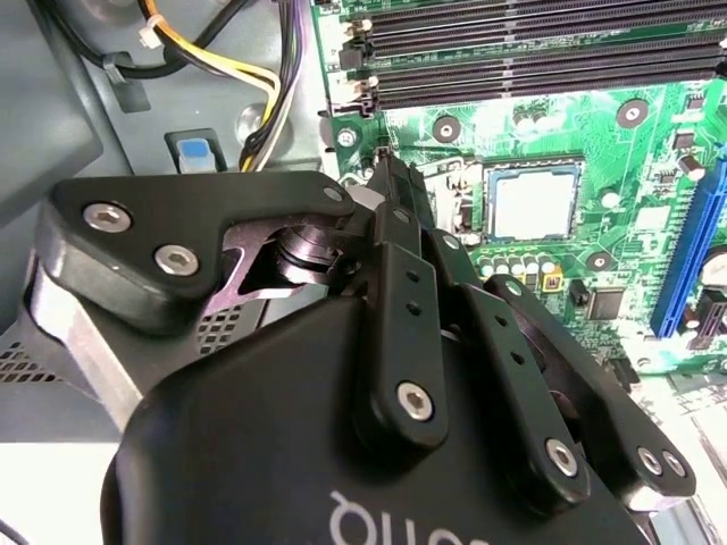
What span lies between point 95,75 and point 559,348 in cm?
22.0

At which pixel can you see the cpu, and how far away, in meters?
(534, 203), 0.205 meters

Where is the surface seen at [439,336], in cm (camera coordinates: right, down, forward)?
(1.5, 1.2, 8.5)

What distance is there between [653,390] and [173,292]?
29.0cm

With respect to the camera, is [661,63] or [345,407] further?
[661,63]

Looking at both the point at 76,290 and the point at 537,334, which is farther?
the point at 537,334

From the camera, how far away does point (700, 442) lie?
0.24 meters

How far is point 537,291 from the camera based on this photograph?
24.3cm

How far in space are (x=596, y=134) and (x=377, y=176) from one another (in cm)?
10.0

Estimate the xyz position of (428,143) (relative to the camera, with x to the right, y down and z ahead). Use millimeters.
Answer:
(30, -56, 199)

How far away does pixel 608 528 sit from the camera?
75 mm

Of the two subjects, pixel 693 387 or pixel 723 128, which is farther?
pixel 693 387

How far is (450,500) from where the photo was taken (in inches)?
2.54

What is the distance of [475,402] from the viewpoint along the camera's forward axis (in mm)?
85

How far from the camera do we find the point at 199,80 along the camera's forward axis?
0.20 metres

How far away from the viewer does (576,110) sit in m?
0.18

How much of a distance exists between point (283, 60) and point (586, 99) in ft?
0.40

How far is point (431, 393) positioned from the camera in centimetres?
7.1
